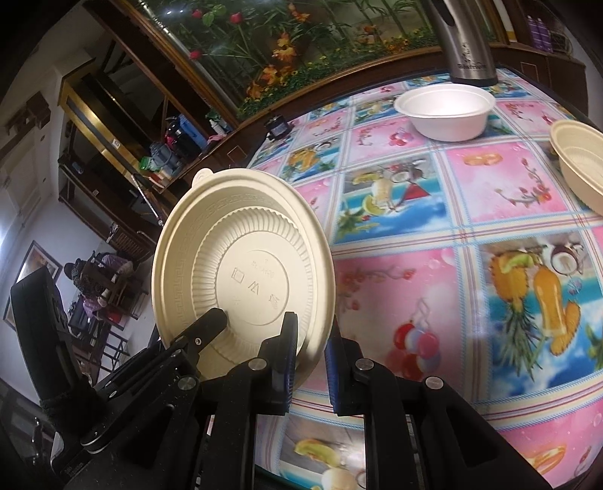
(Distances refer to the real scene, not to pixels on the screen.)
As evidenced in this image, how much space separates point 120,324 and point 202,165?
286.5 cm

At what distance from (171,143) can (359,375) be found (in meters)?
2.090

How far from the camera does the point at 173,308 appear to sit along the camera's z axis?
0.511 ft

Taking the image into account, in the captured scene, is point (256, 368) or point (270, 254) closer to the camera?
point (256, 368)

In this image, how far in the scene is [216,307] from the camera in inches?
6.88

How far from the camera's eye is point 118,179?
9.514 feet

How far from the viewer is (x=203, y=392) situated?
6.5cm

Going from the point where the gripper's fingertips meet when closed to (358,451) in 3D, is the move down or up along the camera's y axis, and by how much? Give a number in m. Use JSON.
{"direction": "down", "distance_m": 0.092}

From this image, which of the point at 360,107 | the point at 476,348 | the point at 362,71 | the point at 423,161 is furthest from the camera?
the point at 362,71

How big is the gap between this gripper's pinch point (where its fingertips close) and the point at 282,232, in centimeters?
6.3

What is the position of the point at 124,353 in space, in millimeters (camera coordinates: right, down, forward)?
(-2238, 1146, 2008)

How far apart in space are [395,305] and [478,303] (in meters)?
0.069

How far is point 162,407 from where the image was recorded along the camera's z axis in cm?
5.1

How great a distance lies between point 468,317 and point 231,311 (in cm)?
17.7

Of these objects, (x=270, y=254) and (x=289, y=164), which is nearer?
(x=270, y=254)

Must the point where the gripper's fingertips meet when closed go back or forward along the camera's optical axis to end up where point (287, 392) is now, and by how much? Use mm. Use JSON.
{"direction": "back", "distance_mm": 60}

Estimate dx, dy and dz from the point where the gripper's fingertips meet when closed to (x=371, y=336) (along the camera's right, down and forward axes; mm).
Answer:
(48, 23, 41)

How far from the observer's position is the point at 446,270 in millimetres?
166

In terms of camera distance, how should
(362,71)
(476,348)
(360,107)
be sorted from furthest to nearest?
(362,71) > (360,107) > (476,348)

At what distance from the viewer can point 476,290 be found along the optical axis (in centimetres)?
14.2

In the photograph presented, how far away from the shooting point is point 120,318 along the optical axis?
2573 millimetres

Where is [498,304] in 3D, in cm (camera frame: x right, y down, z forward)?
(13.9, 3.3, 12.5)

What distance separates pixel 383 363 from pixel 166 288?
17.2 cm

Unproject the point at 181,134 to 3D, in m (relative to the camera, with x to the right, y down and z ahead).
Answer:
(-0.993, -0.978, 1.427)

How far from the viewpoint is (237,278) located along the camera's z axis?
6.73 inches

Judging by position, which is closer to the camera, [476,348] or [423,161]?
[476,348]

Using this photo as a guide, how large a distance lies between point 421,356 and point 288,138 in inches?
22.48
